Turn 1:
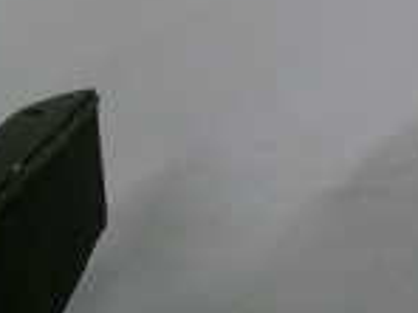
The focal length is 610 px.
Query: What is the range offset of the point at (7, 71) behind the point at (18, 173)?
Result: Approximately 56mm.
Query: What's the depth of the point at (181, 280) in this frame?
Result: Approximately 113mm.
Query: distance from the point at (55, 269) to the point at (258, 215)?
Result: Approximately 46mm.
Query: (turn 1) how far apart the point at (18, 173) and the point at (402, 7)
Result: Approximately 94mm.
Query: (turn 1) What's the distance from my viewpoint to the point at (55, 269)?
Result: Approximately 80mm.
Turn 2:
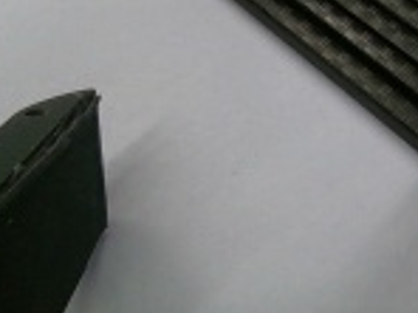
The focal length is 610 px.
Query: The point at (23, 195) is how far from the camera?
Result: Approximately 71mm.
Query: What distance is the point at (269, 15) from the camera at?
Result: Approximately 114mm.
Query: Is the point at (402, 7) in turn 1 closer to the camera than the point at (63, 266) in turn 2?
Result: No.
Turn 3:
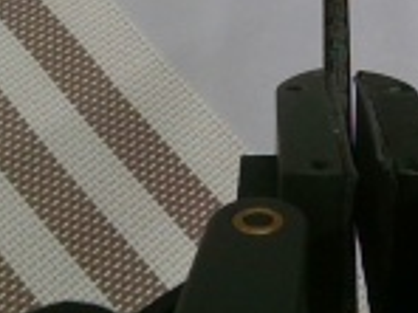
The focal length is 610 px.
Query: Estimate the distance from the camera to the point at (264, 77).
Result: Approximately 163mm.
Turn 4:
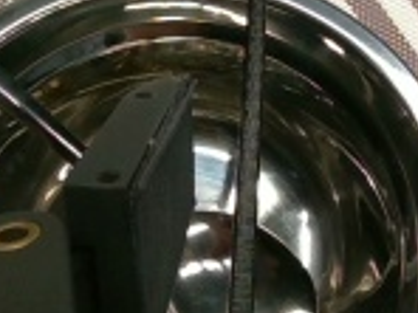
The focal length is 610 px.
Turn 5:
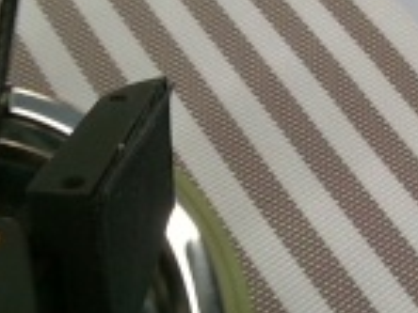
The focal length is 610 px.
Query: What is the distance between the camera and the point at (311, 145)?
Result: Approximately 208mm.
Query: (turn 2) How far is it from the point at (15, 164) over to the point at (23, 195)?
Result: Approximately 4mm.
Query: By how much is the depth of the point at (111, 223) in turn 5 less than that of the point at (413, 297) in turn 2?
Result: 22mm.
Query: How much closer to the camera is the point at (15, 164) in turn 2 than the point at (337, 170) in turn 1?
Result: 46mm.
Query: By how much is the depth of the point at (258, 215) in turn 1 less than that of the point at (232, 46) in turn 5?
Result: 106mm.
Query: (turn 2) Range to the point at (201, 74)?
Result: Approximately 114mm.
